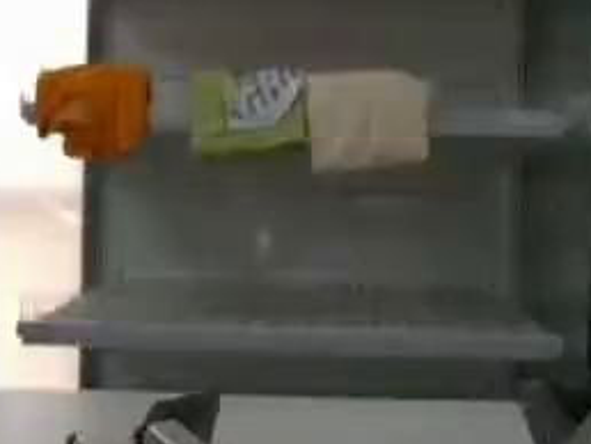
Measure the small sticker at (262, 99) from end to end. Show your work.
Real size: about 10.7 cm
Edge pixels: (230, 99), (296, 99)
Apparent size = 296 - 230 = 66 px
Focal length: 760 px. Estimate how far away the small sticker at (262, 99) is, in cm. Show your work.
Depth = focal length * real size / apparent size = 760 * 10.7 / 66 = 123.2 cm
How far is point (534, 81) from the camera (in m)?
1.489
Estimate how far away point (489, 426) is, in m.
0.639
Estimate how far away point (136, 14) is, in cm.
158.9
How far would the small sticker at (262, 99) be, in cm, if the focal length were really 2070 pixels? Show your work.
Depth = focal length * real size / apparent size = 2070 * 10.7 / 66 = 335.6 cm
